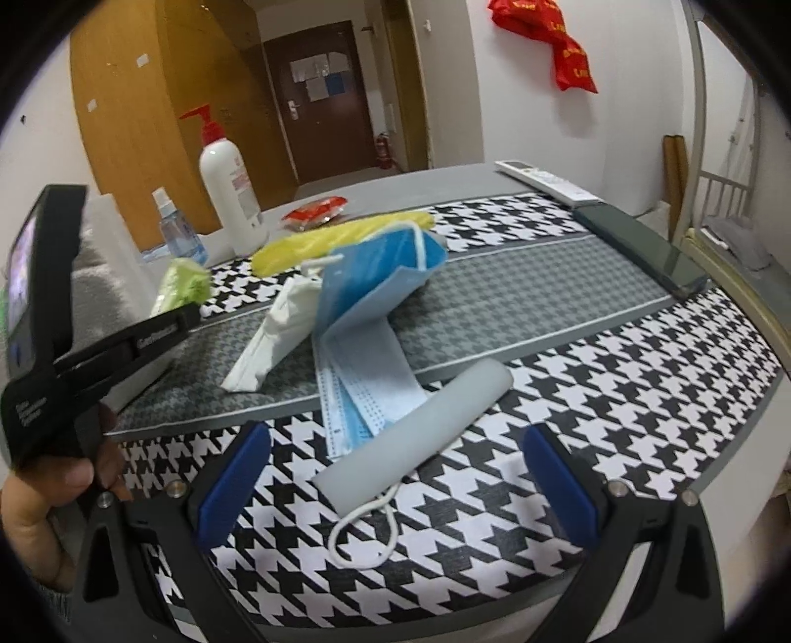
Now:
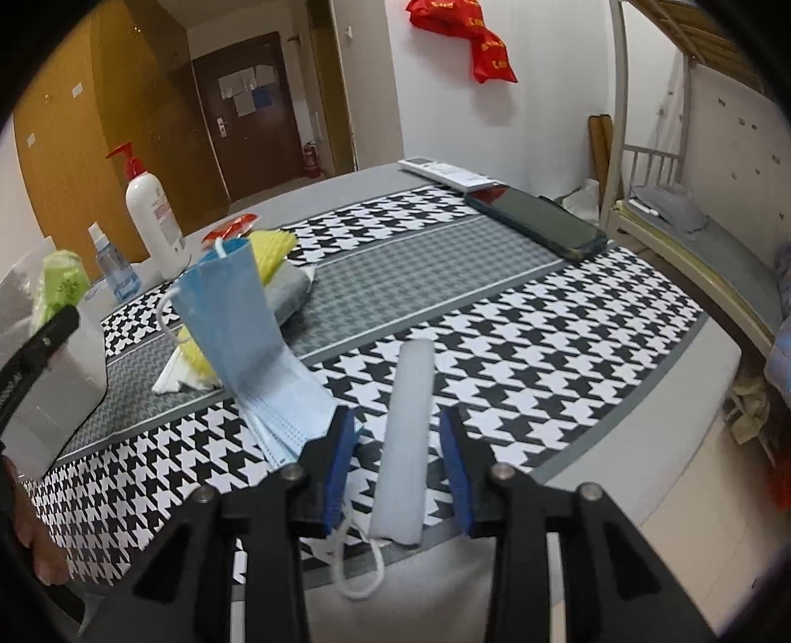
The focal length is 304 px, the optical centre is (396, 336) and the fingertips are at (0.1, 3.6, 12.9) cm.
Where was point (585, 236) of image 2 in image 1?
[691, 273]
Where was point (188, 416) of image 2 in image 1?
[265, 422]
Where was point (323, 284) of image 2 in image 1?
[434, 287]
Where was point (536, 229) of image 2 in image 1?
[646, 258]
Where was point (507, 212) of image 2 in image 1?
[617, 235]
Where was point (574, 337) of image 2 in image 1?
[686, 383]
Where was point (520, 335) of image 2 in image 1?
[642, 375]
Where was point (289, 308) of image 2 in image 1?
[401, 310]
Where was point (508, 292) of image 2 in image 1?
[628, 326]
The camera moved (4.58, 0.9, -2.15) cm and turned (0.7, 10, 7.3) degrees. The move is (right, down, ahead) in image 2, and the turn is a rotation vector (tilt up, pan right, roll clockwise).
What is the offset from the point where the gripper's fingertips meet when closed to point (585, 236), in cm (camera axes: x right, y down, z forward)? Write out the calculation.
Same point in image 1: (691, 273)
Lens distortion: too large to triangulate
Depth by eye ≈ 24.0 cm
Right of the camera ≈ 18.2 cm
Down from the camera ≈ -9.7 cm
Offset = (right, down, depth) - fingertips = (18.2, -9.7, 24.0) - (0.1, 3.6, 12.9) = (18.1, -13.3, 11.1) cm
Between the fingers? no
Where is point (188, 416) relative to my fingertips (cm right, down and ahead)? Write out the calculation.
Same point in image 1: (265, 422)
Lens distortion: too large to triangulate
Depth by eye ≈ 16.8 cm
Right of the camera ≈ -14.4 cm
Down from the camera ≈ 5.5 cm
Offset = (right, down, depth) - fingertips = (-14.4, 5.5, 16.8) - (0.1, 3.6, 12.9) = (-14.5, 1.9, 3.9) cm
Between the fingers? no
